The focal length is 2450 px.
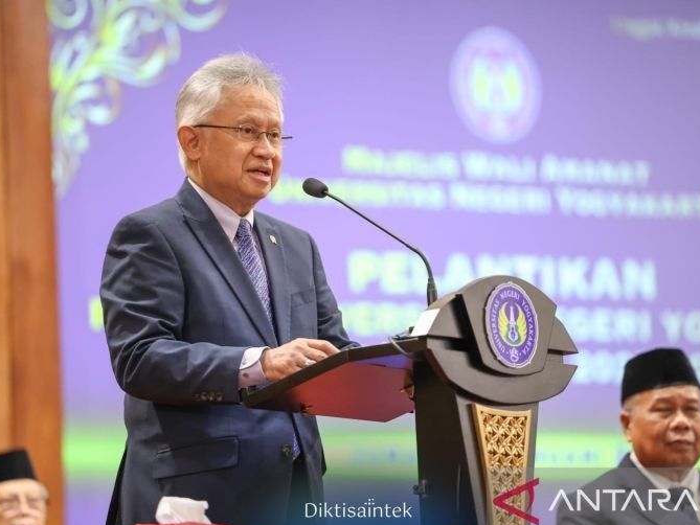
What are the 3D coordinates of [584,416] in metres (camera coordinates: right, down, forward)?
(0.95, 0.62, 9.90)

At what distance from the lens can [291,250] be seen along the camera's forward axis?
6626 mm

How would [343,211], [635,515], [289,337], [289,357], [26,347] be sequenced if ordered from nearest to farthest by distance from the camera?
[635,515] < [289,357] < [289,337] < [26,347] < [343,211]

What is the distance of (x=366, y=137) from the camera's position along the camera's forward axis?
32.0ft

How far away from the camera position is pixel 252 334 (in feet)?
19.8

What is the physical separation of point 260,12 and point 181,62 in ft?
1.64

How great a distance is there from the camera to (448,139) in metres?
10.0

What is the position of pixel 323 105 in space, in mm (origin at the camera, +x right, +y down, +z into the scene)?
(-104, -626, 9742)

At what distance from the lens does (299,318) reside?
20.9 feet

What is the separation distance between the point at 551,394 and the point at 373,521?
57 cm

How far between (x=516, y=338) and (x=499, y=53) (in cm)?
549

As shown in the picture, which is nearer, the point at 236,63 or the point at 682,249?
the point at 236,63

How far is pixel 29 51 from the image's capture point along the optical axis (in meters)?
8.20

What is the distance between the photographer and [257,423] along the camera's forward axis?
5.87 m

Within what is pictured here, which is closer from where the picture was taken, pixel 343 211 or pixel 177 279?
pixel 177 279

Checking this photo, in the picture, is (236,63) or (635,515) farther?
(236,63)

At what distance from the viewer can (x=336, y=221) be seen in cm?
957

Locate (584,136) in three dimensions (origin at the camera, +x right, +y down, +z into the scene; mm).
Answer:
(996, -536, 10418)

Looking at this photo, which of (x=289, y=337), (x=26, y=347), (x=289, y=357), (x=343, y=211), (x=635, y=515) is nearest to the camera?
(x=635, y=515)

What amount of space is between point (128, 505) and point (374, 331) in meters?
3.66

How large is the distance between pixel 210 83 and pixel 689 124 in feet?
15.6

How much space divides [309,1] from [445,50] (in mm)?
681

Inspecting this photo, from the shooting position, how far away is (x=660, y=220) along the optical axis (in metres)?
10.5
